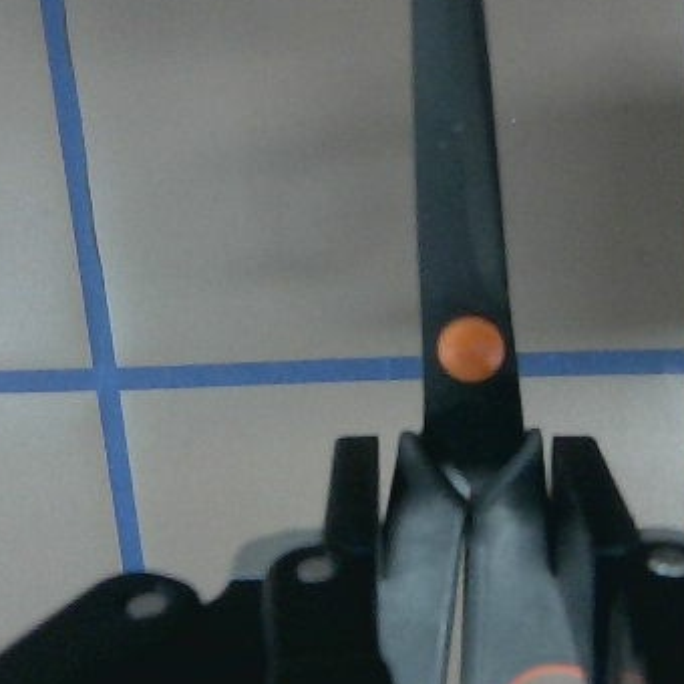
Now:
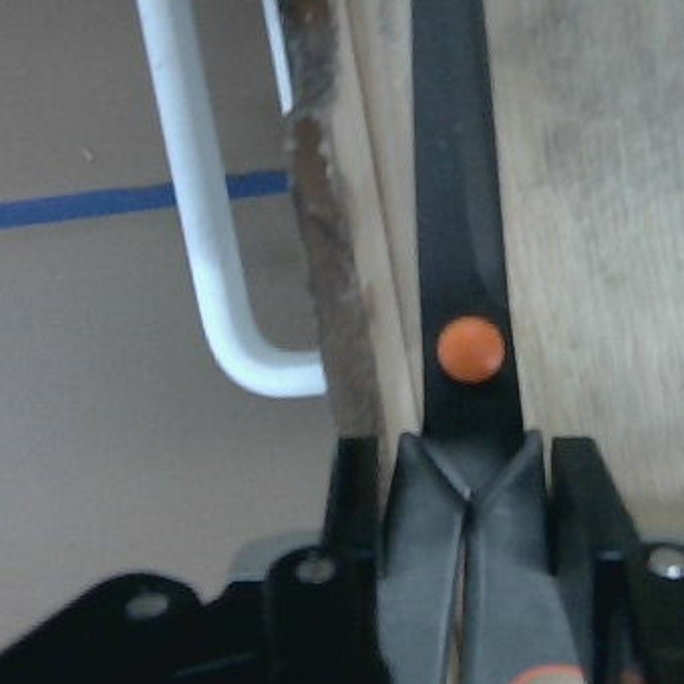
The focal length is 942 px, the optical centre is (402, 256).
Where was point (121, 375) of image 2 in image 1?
out of view
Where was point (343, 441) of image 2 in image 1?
on the gripper
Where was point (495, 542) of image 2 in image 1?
moved
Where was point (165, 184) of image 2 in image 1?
out of view
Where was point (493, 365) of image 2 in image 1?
moved
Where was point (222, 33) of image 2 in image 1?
out of view
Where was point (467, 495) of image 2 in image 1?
moved
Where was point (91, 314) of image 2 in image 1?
out of view
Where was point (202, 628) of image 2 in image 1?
on the gripper
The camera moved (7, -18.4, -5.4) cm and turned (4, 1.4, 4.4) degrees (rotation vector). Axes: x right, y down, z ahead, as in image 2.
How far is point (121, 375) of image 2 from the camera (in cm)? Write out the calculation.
In image 1: out of view, so can't triangulate
Depth ~ 36.8 cm
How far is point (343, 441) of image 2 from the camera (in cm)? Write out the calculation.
In image 1: it moves with the camera, so can't triangulate
Depth ~ 14.9 cm
